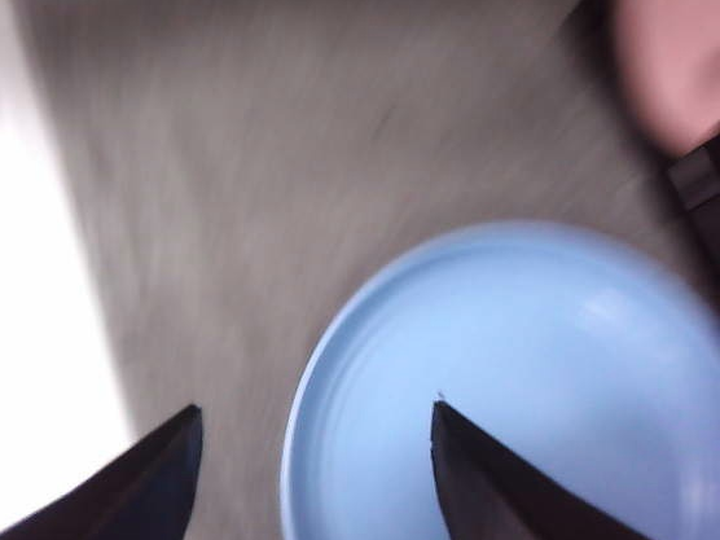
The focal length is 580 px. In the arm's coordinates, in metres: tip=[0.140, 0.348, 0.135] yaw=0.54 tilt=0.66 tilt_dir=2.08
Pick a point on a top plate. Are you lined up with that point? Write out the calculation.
Top plate: pixel (574, 350)
Going straight down, the gripper lands at: (307, 439)
Offset right in the image ≈ 0.112 m
Offset up in the image ≈ 0.039 m
Image right, in the arm's axes = (cos(yaw), sin(yaw)) = (cos(0.54), sin(0.54)) = (0.858, 0.514)
Image up, in the arm's axes = (-sin(yaw), cos(yaw)) = (-0.514, 0.858)
Move = offset right × image right + offset up × image up = 0.112 × (0.858, 0.514) + 0.039 × (-0.514, 0.858) = (0.076, 0.091) m
Goal = tip + move = (0.140, 0.348) + (0.076, 0.091) = (0.216, 0.439) m
Distance to move = √(0.076² + 0.091²) = 0.119 m
Lined up (within 0.02 m)? 0.119 ≥ 0.02, so no
